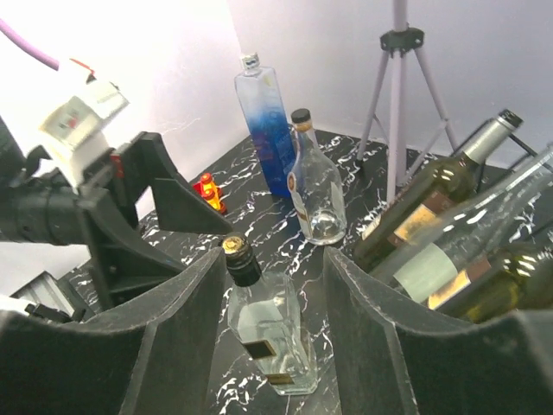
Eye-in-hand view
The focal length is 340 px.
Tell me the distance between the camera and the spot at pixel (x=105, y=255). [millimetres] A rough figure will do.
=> 231 mm
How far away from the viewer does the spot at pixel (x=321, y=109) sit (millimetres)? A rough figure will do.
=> 918 mm
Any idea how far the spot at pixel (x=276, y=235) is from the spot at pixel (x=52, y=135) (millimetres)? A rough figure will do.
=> 506 mm
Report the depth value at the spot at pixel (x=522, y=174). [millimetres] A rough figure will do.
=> 364 mm
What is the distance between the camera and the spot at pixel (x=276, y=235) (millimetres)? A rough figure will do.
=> 689 mm
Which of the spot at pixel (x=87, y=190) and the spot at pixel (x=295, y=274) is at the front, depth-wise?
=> The spot at pixel (x=87, y=190)
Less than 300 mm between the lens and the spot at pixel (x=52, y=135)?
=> Yes
